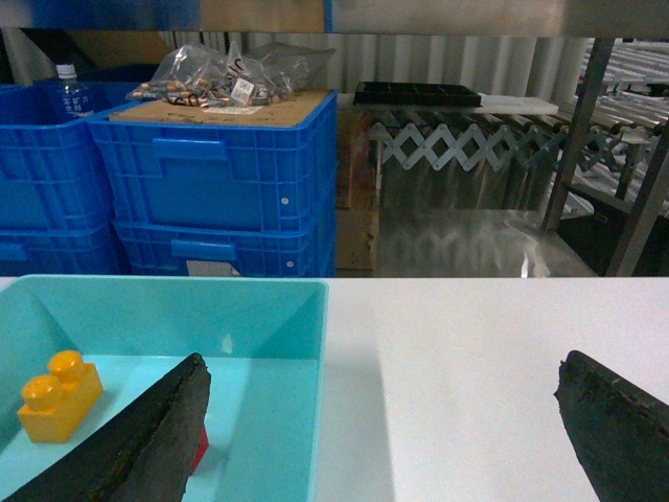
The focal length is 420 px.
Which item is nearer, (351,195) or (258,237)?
(258,237)

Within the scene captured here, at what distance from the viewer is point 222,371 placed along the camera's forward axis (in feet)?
1.460

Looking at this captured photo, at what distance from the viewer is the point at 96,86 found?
905 millimetres

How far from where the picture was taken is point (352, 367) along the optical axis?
46.3cm

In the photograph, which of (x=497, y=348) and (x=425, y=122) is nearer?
(x=497, y=348)

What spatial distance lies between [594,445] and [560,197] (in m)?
1.415

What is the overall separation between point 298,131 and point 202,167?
153 millimetres

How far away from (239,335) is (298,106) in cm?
49.1

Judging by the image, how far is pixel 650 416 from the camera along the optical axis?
0.077 meters

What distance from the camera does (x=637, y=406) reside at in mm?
80

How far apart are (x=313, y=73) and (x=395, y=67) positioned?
3.972ft

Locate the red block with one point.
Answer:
[199, 448]

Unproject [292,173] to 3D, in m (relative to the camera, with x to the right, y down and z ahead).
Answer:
(-0.069, -0.127, 0.603)

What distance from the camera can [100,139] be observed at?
1.987ft

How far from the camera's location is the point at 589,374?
0.089m

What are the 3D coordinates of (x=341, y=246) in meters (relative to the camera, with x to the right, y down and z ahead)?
(0.003, -0.041, 1.131)

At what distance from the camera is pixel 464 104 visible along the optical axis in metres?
1.546
